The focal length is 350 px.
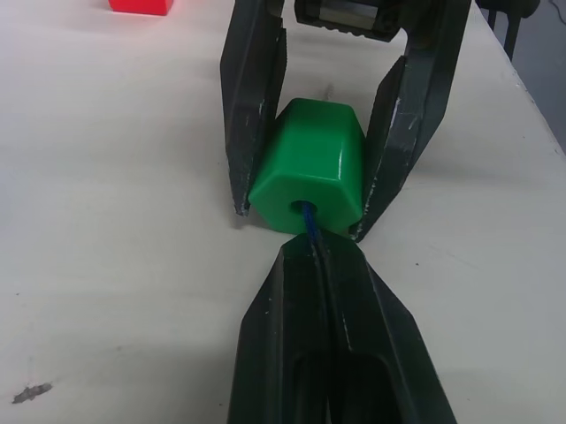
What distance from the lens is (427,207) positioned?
0.381 feet

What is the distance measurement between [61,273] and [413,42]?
115 millimetres

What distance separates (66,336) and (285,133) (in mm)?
75

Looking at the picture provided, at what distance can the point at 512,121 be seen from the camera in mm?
152

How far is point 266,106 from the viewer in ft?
0.300

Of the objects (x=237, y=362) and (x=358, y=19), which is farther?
(x=358, y=19)

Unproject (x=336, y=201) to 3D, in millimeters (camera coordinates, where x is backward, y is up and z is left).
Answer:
(-90, 2, -14)

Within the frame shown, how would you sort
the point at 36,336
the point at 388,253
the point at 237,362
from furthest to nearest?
1. the point at 388,253
2. the point at 36,336
3. the point at 237,362

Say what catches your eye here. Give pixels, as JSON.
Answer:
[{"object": "dark-blue lace", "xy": [308, 218]}]

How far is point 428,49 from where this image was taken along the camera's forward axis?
9.0 centimetres

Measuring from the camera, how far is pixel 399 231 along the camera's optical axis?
0.358 ft

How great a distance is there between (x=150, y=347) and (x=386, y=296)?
0.189ft

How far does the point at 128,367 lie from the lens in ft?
0.267

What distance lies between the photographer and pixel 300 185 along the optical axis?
0.288ft

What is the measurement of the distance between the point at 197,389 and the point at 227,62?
0.084 meters

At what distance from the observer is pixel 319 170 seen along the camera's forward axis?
0.087 metres

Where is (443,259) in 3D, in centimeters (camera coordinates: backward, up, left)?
(-10.5, -1.5, -4.9)

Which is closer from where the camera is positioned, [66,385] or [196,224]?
[66,385]
